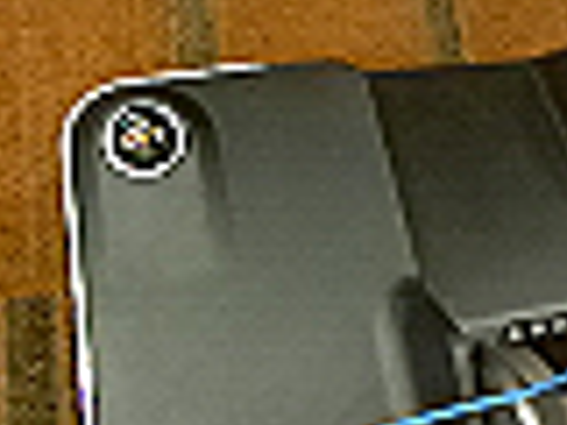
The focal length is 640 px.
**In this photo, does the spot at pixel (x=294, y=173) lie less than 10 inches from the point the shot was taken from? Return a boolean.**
False

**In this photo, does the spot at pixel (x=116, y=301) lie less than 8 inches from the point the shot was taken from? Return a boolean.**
False

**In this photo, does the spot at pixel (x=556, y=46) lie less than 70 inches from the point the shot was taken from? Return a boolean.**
True

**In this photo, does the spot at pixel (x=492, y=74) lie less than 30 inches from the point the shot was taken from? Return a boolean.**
True

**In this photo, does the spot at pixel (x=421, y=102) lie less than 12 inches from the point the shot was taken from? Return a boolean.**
False

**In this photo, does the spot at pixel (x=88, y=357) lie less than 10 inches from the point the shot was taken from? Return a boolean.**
False

